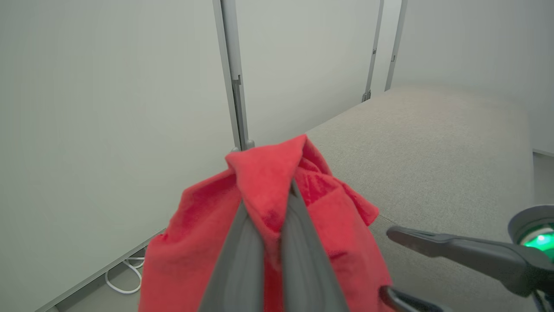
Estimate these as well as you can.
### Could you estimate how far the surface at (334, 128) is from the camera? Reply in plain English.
The surface at (334, 128) is at a depth of 65.8 cm.

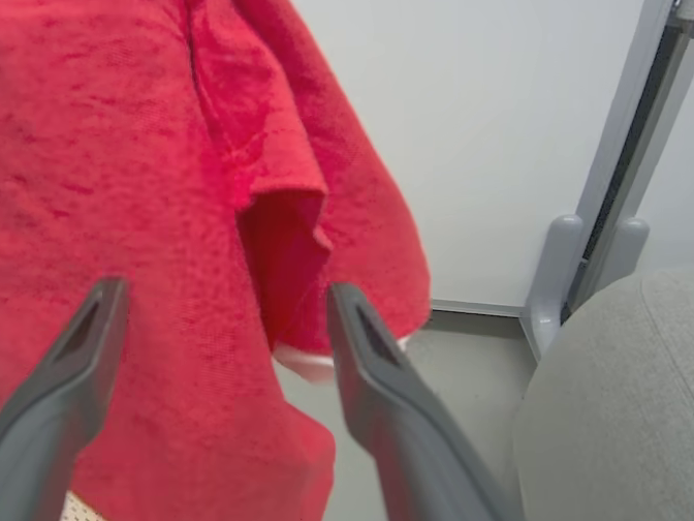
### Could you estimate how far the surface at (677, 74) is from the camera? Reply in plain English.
The surface at (677, 74) is at a depth of 65.7 cm.

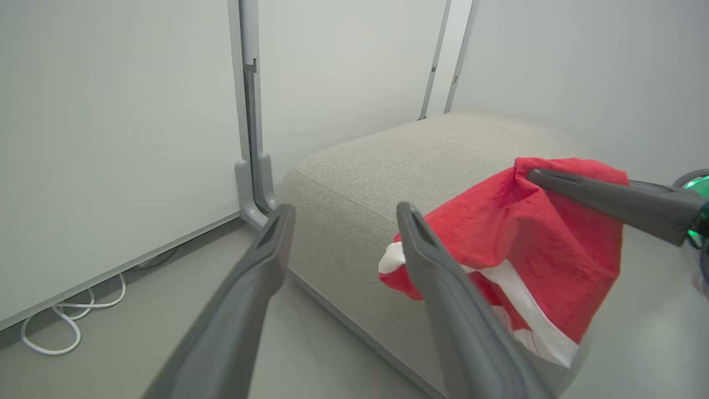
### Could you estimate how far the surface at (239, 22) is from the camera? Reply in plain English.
The surface at (239, 22) is at a depth of 62.0 cm.

